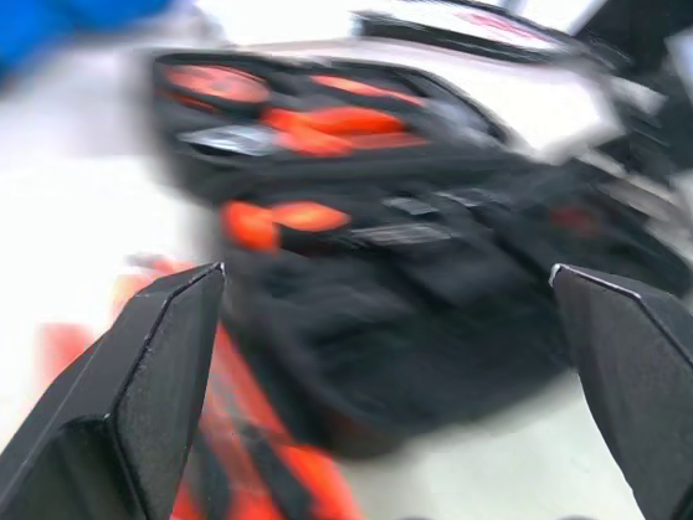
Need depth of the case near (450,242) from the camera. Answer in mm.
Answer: Approximately 223 mm.
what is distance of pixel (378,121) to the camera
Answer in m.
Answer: I'd say 0.307 m.
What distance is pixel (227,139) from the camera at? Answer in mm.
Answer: Looks like 262 mm.
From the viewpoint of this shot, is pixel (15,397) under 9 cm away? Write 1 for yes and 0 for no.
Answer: 0
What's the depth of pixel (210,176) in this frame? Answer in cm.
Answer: I'd estimate 23.8 cm.
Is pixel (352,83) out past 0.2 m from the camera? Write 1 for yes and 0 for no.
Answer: 1
